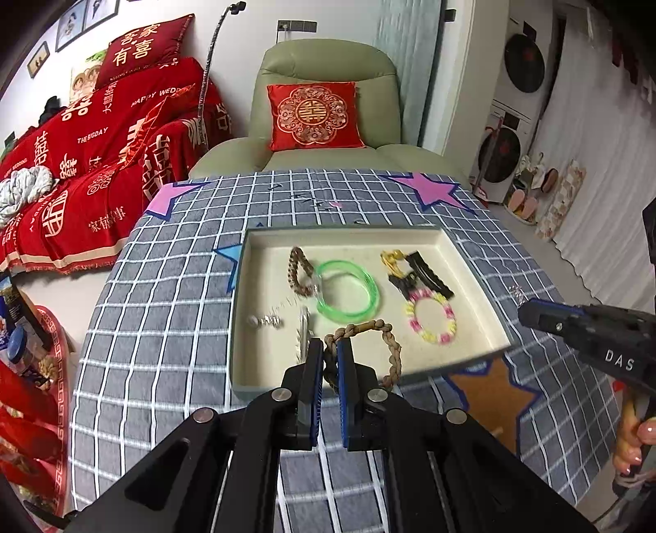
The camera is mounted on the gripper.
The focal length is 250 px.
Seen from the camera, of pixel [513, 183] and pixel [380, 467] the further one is pixel [513, 183].
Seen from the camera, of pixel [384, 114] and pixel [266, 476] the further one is pixel [384, 114].
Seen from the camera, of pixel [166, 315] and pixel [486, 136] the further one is pixel [486, 136].
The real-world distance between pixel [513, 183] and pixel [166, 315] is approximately 96.6 inches.
